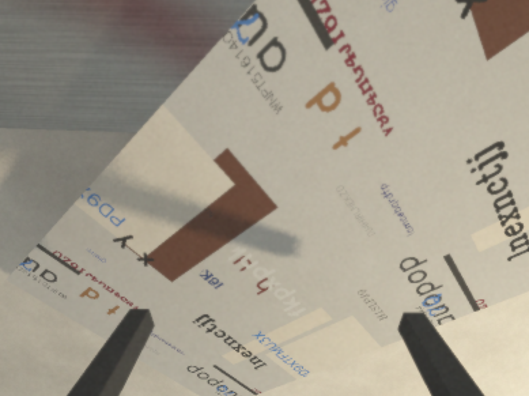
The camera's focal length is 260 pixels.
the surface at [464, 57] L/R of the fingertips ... Right
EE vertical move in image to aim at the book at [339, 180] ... Up
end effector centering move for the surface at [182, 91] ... 3.0 centimeters to the left and 7.3 centimeters up
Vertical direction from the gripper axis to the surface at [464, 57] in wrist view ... Up
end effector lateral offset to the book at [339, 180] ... 2.3 centimeters to the right
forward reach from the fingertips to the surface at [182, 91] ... 2.6 centimeters
